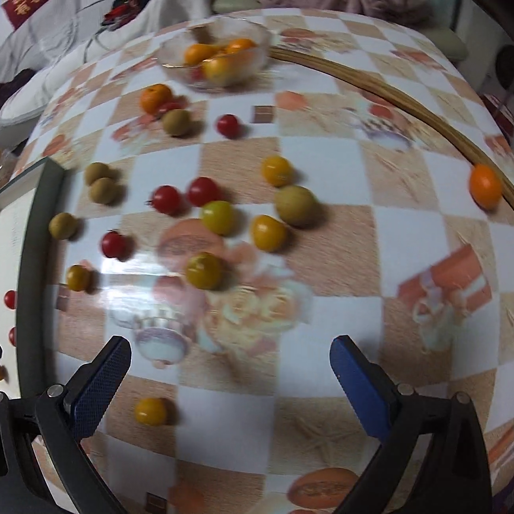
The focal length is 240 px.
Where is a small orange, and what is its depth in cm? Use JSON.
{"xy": [155, 95], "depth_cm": 18.3}
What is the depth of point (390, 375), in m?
0.120
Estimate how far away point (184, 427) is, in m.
0.141
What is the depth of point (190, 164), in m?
0.184
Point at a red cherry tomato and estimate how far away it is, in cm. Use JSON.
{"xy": [203, 189], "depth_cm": 15.5}
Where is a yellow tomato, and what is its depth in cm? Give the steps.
Location: (269, 234)
Edges: (250, 225), (284, 242)
Span in pixels = √((284 - 250)² + (242 - 225)²) = 38 px
Physical span ≈ 2.3 cm
Depth = focal length × physical span / span in pixels = 240 × 2.3 / 38 = 14.5 cm
